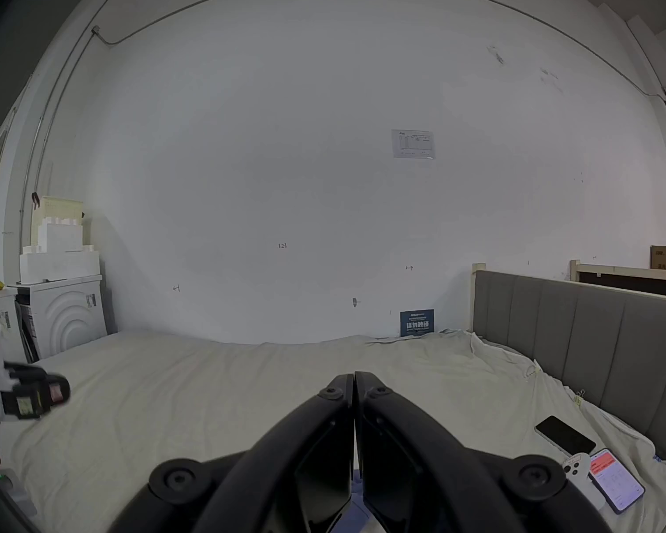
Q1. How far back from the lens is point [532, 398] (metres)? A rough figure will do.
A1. roughly 0.44 meters

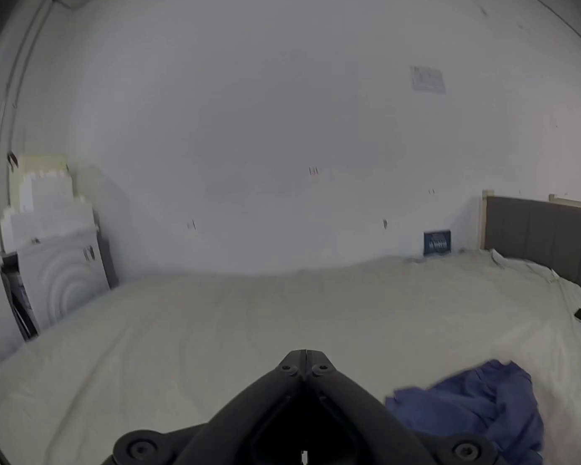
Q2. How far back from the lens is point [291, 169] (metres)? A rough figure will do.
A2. roughly 1.10 meters

